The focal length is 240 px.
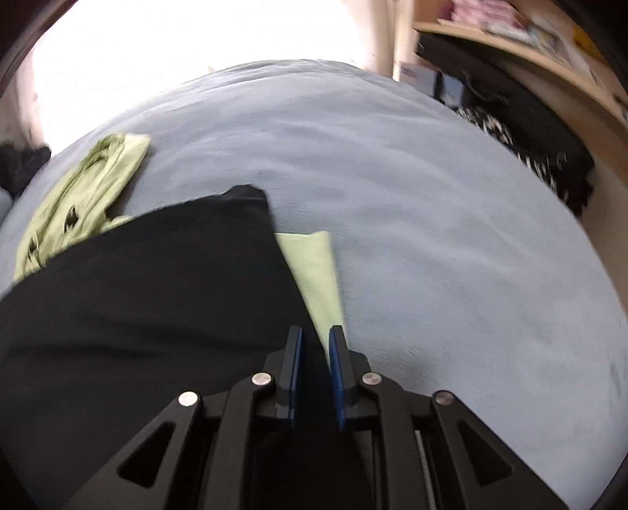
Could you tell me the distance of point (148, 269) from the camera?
13.2 centimetres

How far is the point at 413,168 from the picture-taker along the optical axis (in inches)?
7.80

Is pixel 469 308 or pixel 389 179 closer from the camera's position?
pixel 469 308

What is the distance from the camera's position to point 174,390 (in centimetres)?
9.6

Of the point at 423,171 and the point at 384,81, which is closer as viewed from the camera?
the point at 423,171

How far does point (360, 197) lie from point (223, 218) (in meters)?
0.10

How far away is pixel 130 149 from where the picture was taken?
0.22 m

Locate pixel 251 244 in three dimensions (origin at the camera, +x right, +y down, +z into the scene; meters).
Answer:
(-0.038, -0.015, 0.142)

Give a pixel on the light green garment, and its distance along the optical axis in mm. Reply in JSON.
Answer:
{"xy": [318, 271], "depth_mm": 133}

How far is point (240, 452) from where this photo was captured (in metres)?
0.04

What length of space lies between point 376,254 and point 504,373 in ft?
0.36

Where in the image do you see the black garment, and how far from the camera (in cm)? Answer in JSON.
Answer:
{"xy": [137, 314], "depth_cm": 11.3}

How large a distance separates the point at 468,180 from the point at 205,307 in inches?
9.68

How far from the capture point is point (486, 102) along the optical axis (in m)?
0.42

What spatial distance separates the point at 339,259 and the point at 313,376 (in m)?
0.07

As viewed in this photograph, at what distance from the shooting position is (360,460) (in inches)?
3.25

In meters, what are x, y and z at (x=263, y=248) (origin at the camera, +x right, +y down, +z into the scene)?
(-0.031, -0.013, 0.141)

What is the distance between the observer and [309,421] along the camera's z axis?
0.09 m

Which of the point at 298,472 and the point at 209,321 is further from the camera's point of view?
the point at 209,321
